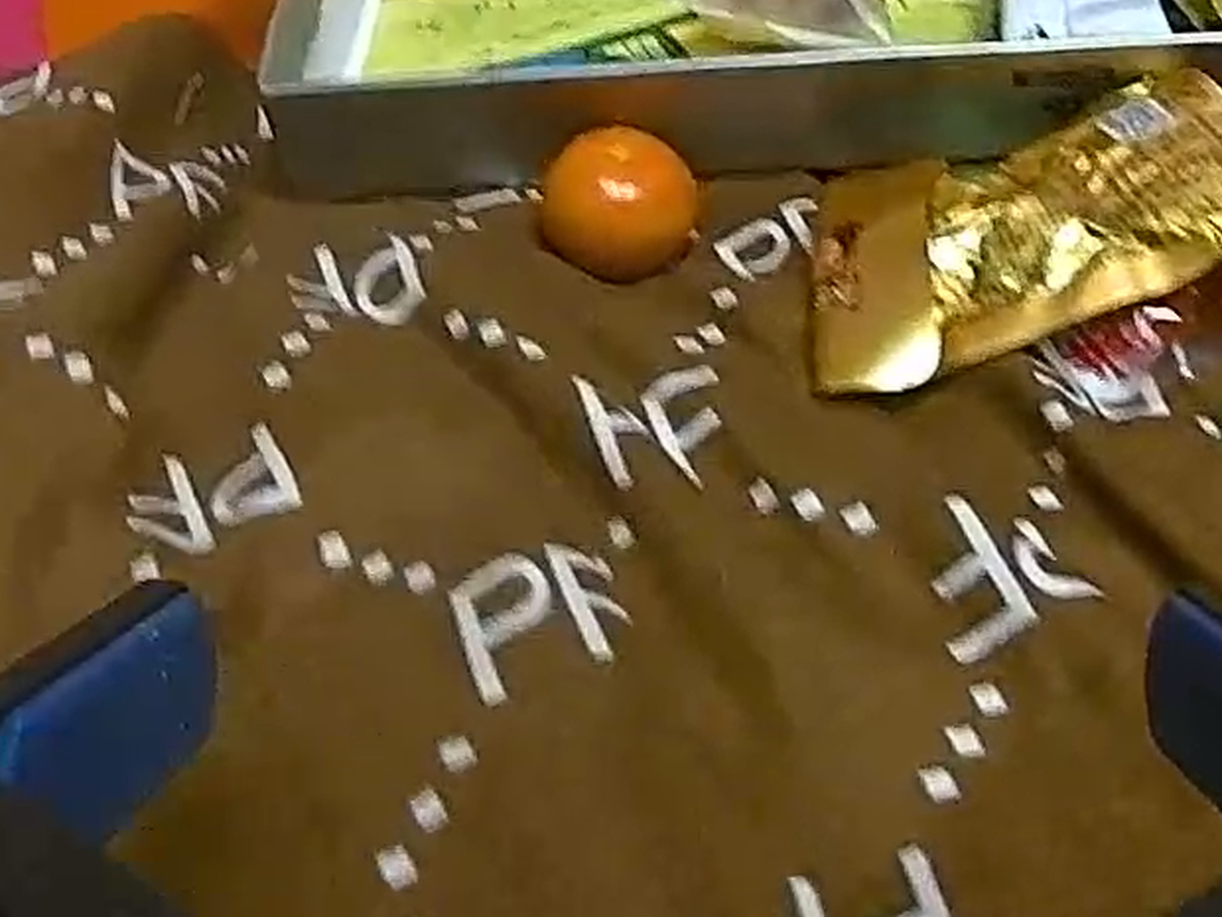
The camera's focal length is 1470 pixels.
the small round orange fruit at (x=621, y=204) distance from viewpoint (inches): 12
